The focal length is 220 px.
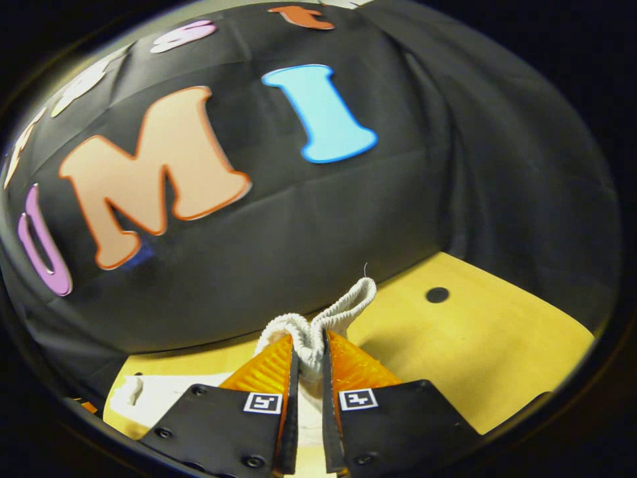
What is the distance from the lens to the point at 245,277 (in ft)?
1.10

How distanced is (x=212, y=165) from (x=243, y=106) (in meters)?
0.12

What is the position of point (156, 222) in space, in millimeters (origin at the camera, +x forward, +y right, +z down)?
(275, -265, -34)

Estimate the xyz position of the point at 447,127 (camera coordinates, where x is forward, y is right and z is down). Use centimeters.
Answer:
(38.8, 32.9, -31.9)

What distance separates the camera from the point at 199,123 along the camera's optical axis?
0.24 meters

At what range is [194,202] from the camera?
0.938 ft

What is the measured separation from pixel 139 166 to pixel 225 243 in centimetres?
21.6

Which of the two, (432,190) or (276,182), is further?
(432,190)

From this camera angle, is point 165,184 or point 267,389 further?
point 165,184

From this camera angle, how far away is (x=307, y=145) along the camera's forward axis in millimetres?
317

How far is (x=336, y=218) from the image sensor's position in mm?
353

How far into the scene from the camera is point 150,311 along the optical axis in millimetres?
303

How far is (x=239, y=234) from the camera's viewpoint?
319mm

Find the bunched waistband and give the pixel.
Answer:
(322,322)

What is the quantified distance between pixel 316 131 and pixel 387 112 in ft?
0.58

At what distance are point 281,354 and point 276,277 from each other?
0.816 ft

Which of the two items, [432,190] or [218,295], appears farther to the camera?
[432,190]

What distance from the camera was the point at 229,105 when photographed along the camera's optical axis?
0.25m
